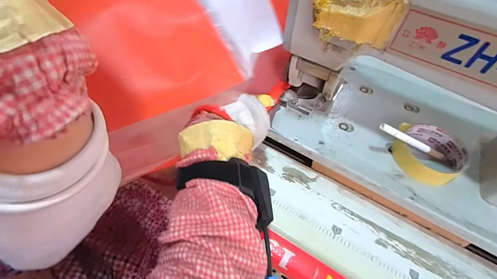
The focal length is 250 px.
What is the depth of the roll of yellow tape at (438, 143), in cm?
33.6
